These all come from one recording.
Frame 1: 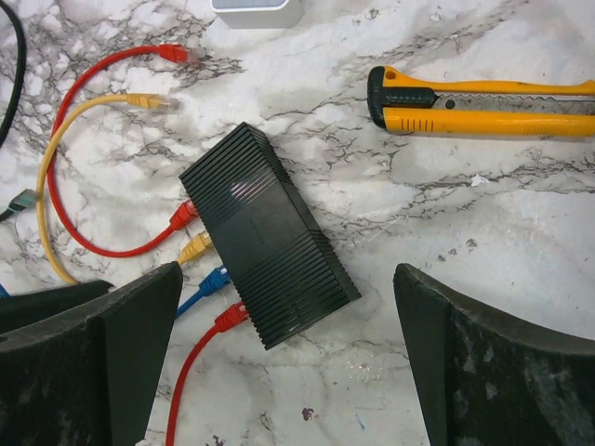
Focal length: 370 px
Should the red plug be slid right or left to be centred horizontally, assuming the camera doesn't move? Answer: right
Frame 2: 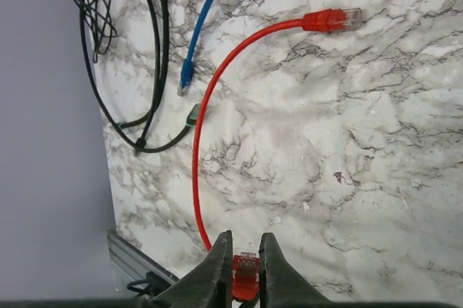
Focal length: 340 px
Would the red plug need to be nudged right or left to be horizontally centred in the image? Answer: left
